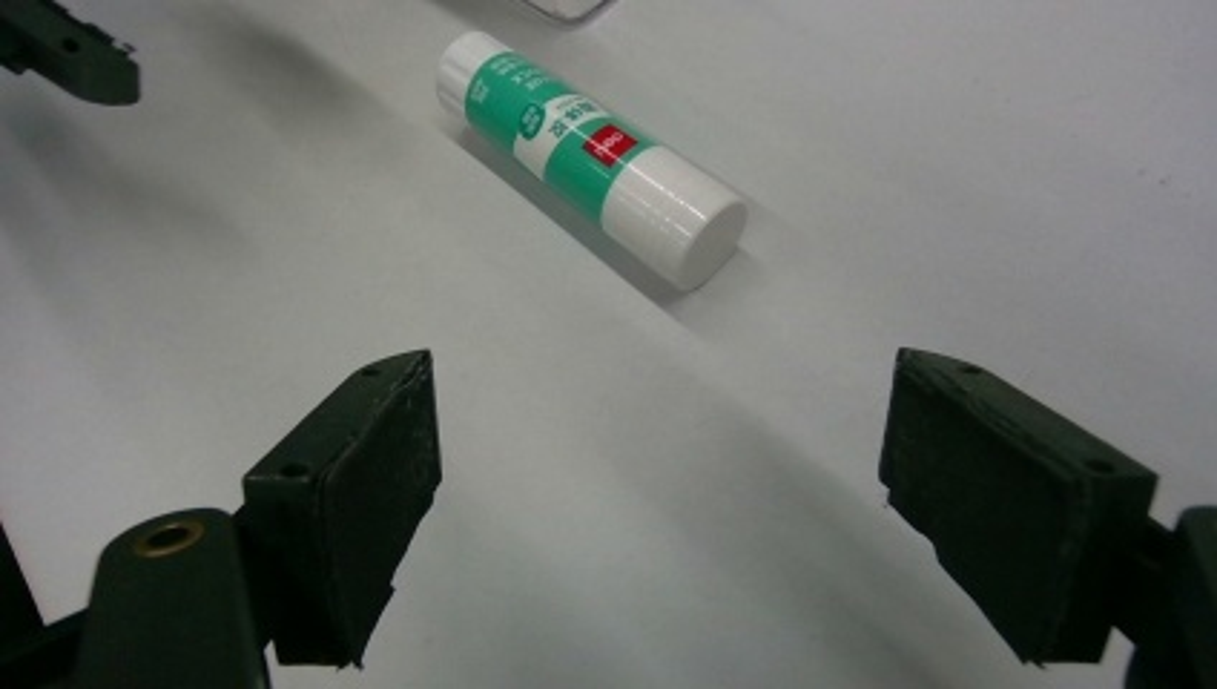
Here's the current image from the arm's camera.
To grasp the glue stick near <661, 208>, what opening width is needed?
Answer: 2.2cm
